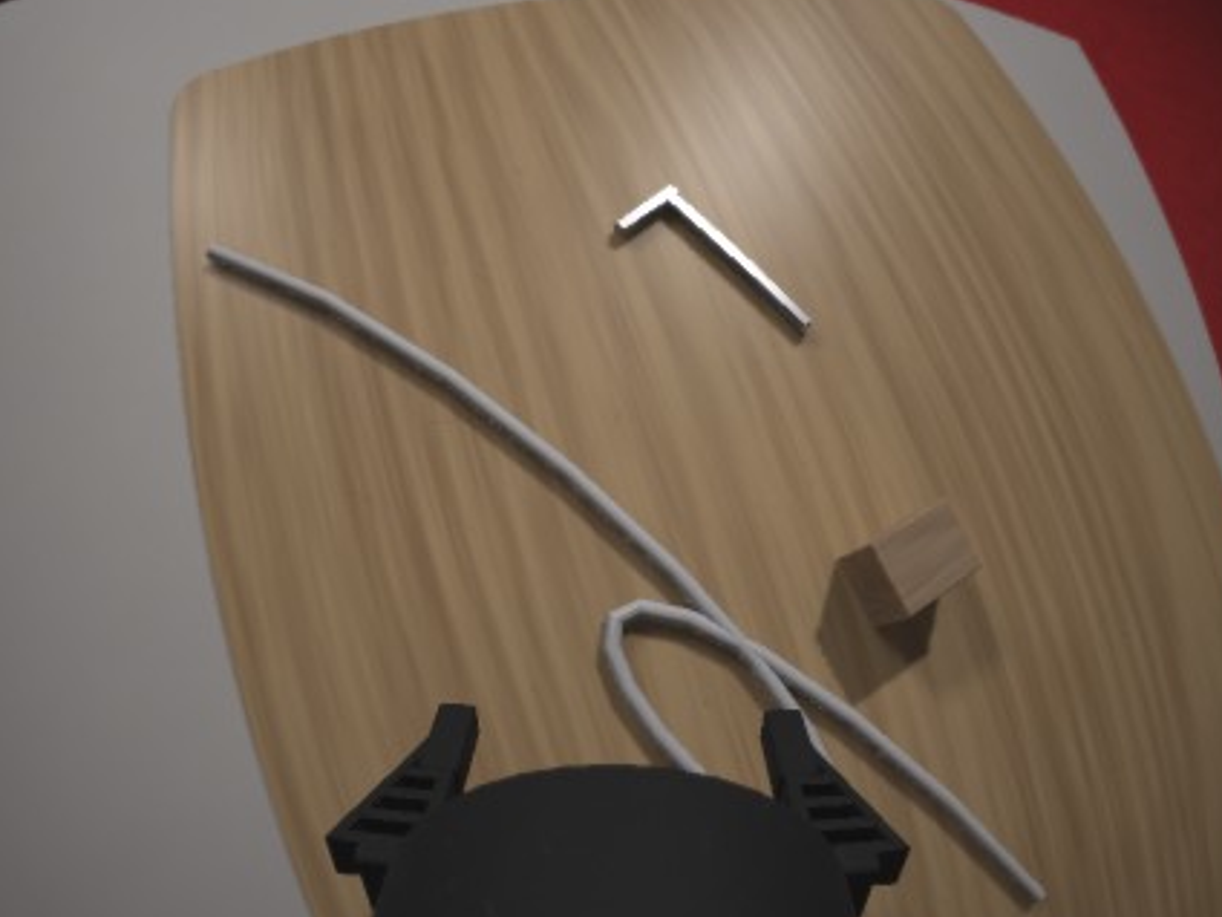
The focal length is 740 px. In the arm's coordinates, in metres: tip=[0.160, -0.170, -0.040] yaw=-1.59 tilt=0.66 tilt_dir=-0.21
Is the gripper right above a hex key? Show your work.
Hex key: at (716, 246)
Where the gripper would land, going straight down: (592, 717)
Offset right in the picture ≈ 0.039 m
Offset up in the picture ≈ 0.158 m
Picture right, in the arm's axes = (cos(yaw), sin(yaw)) = (cos(-1.59), sin(-1.59)) = (-0.019, -1.000)
Picture up, in the arm's axes = (-sin(yaw), cos(yaw)) = (1.000, -0.019)
Move = offset right * picture right + offset up * picture up = 0.039 * (-0.019, -1.000) + 0.158 * (1.000, -0.019) = (0.157, -0.042) m
Goal = tip + move = (0.160, -0.170) + (0.157, -0.042) = (0.317, -0.212) m
Length of the move = sqrt(0.157^2 + (-0.042)^2) = 0.163 m
Lined up (within 0.02 m)? 0.163 >= 0.02, so no
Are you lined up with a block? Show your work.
Block: at (909, 563)
Where the gripper would land, going straight down: (592, 717)
Offset right in the picture ≈ 0.090 m
Offset up in the picture ≈ 0.045 m
Picture right, in the arm's axes = (cos(yaw), sin(yaw)) = (cos(-1.59), sin(-1.59)) = (-0.019, -1.000)
Picture up, in the arm's axes = (-sin(yaw), cos(yaw)) = (1.000, -0.019)
Move = offset right * picture right + offset up * picture up = 0.090 * (-0.019, -1.000) + 0.045 * (1.000, -0.019) = (0.043, -0.091) m
Goal = tip + move = (0.160, -0.170) + (0.043, -0.091) = (0.203, -0.261) m
Length of the move = sqrt(0.043^2 + (-0.091)^2) = 0.101 m
Lined up (within 0.02 m)? 0.101 >= 0.02, so no
